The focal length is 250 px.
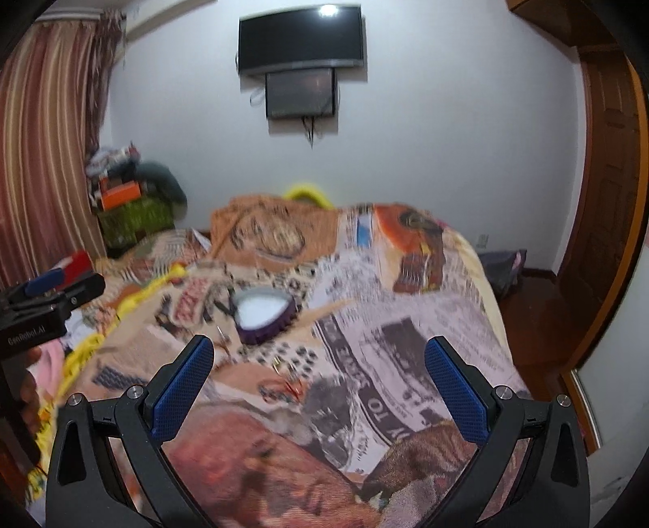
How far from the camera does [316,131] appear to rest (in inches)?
51.61

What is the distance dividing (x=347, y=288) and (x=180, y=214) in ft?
5.732

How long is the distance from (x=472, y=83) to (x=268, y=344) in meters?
1.698

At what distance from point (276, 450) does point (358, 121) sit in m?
1.490

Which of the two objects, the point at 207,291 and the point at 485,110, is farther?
the point at 485,110

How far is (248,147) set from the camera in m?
1.406

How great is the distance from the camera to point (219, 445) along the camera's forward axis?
15.6cm

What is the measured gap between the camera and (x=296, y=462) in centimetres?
15.0

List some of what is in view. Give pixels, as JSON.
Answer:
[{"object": "wooden door", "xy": [600, 182]}]

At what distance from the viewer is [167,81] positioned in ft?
3.884

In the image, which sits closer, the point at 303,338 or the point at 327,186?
the point at 303,338

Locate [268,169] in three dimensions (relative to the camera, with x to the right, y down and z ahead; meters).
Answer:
(-0.299, -0.619, 1.461)

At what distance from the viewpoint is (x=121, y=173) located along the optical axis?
3.829 feet

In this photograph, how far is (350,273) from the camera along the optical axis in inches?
19.53

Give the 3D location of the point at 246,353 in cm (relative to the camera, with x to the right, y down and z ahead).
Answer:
(-9.8, 12.0, 33.2)

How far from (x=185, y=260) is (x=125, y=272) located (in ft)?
0.935

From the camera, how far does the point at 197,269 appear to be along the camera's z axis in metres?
0.619

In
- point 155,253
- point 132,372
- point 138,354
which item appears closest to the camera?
point 132,372
